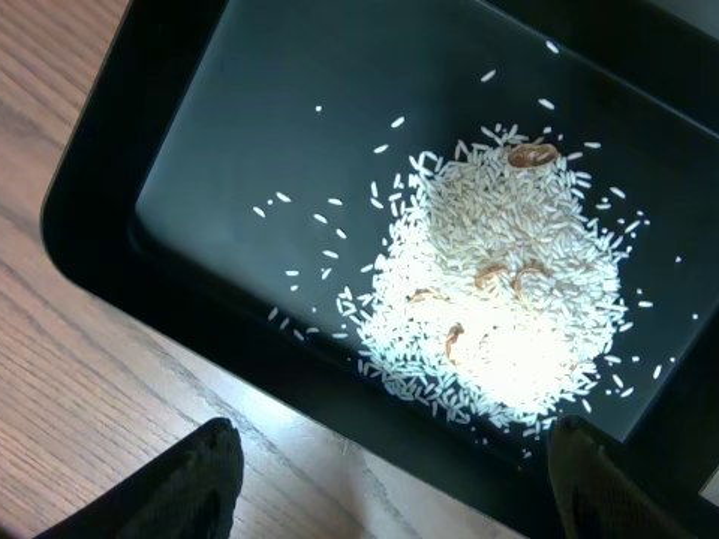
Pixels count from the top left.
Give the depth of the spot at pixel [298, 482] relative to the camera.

24.1 centimetres

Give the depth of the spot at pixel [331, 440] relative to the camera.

23.6 centimetres

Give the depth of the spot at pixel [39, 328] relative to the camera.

24.7 centimetres

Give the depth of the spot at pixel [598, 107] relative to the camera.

19.5 centimetres

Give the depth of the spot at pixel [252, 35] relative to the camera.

21.1 centimetres

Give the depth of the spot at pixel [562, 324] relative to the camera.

20.5 centimetres

